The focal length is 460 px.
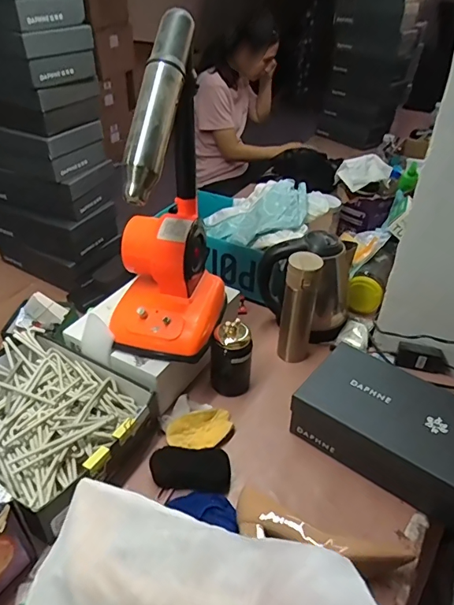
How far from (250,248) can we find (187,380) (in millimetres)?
343

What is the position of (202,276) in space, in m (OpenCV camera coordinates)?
(-0.047, -0.049, 0.873)

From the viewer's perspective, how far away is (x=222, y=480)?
73.7cm

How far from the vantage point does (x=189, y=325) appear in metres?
0.815

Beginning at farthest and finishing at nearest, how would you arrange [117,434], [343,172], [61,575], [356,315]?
[343,172]
[356,315]
[117,434]
[61,575]

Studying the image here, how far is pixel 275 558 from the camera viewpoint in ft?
1.097

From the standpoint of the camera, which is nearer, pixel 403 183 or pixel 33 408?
pixel 33 408

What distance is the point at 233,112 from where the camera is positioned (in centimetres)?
182.9

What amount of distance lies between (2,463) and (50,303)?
15.65 inches

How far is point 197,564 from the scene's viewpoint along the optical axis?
33.9cm

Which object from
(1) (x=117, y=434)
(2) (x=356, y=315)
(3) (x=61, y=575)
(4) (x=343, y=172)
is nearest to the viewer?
(3) (x=61, y=575)

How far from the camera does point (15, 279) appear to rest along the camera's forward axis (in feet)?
3.862

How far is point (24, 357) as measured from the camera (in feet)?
2.798

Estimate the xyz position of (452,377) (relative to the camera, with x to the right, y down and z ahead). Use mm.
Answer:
(460, 154, 934)

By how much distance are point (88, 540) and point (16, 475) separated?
36.4 centimetres

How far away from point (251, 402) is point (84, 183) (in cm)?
60.6

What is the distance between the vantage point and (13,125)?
96.0 centimetres

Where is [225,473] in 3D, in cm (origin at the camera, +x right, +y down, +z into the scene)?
(-0.3, 27.7, 74.0)

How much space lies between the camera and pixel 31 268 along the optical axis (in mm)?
1182

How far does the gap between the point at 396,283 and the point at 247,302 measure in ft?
1.159

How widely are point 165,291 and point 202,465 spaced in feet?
1.005

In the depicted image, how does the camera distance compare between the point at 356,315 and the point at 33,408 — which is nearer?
the point at 33,408

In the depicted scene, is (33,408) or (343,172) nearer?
(33,408)
